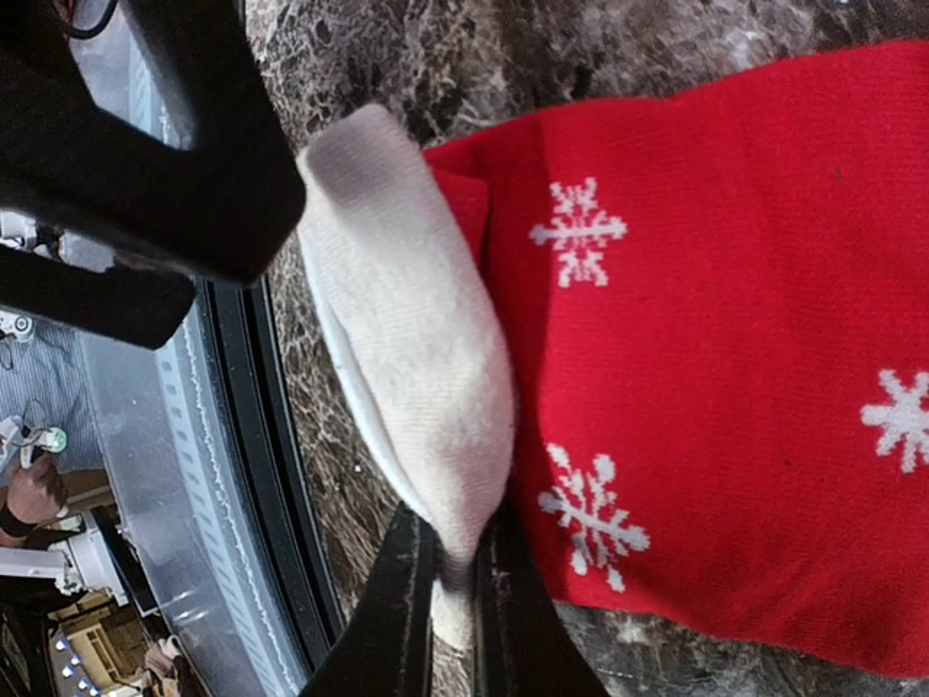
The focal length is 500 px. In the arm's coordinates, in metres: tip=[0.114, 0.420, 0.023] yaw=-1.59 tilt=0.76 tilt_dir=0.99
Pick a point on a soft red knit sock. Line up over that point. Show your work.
Soft red knit sock: at (704, 260)
Spot straight below the gripper: (472, 516)
Error right in the picture ≈ 0.034 m
Error up in the picture ≈ 0.046 m
Picture right, in the arm's axes = (cos(yaw), sin(yaw)) = (cos(-1.59), sin(-1.59)) = (-0.019, -1.000)
Picture up, in the arm's axes = (-sin(yaw), cos(yaw)) = (1.000, -0.019)
Move = error right * picture right + error up * picture up = 0.034 * (-0.019, -1.000) + 0.046 * (1.000, -0.019) = (0.045, -0.035) m
Target = tip + move = (0.114, 0.420) + (0.045, -0.035) = (0.159, 0.385) m
Distance to move = sqrt(0.045^2 + (-0.035)^2) = 0.057 m
Already lined up (within 0.02 m)? 0.057 >= 0.02, so no
